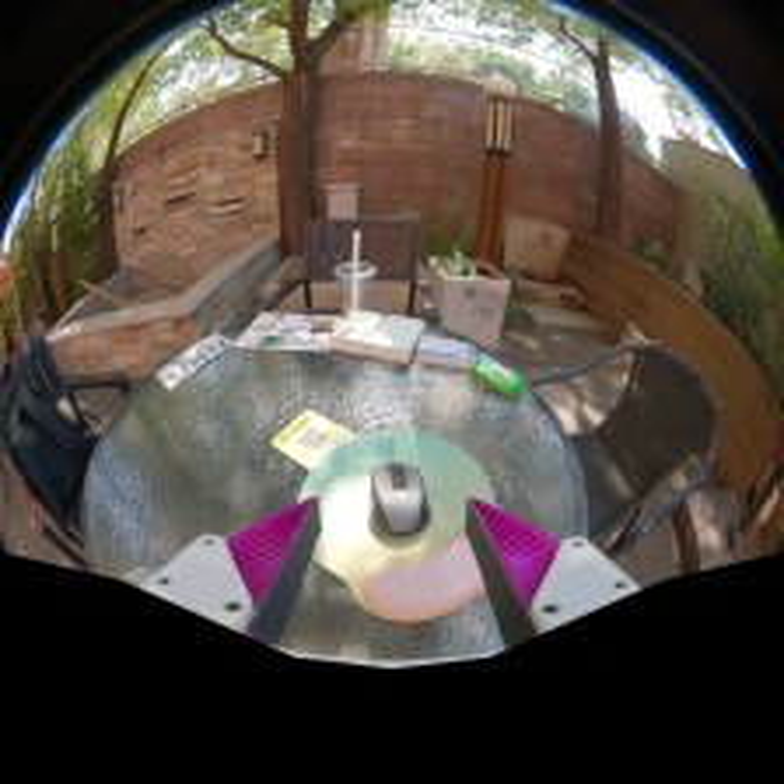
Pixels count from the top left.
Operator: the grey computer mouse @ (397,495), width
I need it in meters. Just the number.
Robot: 0.054
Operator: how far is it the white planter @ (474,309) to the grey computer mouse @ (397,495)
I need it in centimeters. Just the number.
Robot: 168.9
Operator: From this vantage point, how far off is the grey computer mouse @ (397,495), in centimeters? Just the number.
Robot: 29.9
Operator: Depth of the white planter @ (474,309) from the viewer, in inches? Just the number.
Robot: 70.7
